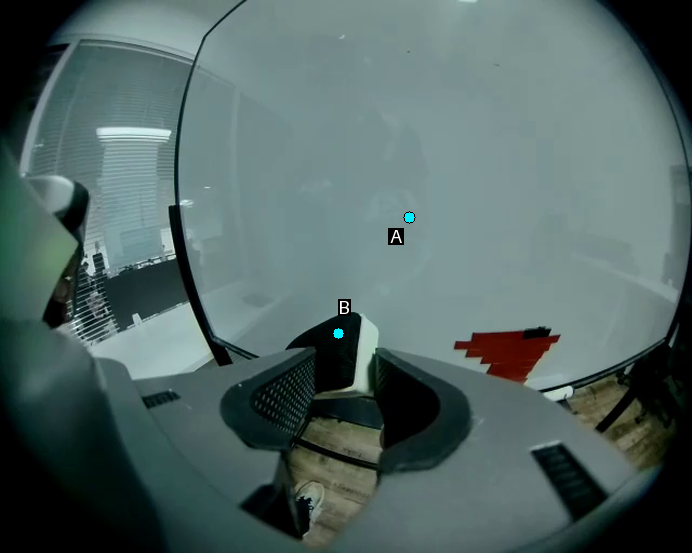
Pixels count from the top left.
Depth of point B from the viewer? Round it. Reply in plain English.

From where the picture was taken, point B is about 11 cm away.

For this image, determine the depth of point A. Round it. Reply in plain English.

Point A lies at roughly 11 cm from the camera.

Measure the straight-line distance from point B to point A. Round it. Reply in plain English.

Straight-line distance, point B to point A: 10 cm.

